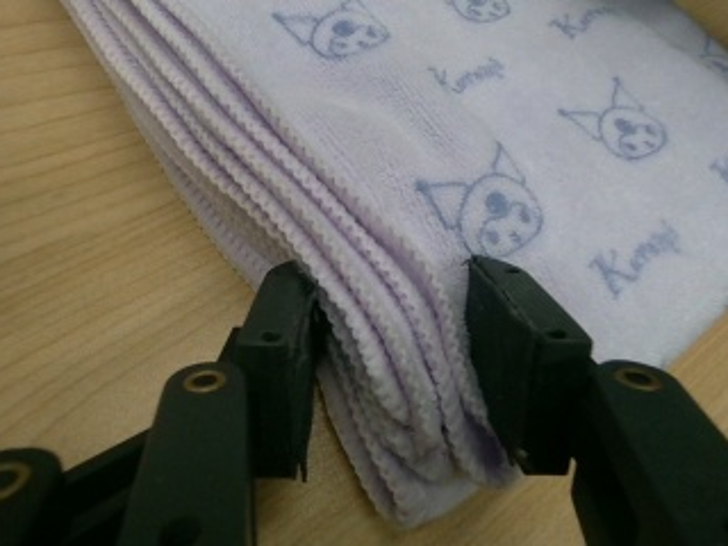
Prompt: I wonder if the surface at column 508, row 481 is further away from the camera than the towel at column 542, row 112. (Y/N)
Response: N

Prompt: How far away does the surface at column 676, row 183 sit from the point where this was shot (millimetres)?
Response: about 118 millimetres

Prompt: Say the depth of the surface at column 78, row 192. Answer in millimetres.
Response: about 115 millimetres

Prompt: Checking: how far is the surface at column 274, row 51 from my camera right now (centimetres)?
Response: about 10.3 centimetres

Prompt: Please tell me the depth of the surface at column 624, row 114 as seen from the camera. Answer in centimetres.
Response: about 12.7 centimetres

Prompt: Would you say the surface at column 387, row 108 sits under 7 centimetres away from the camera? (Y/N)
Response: N

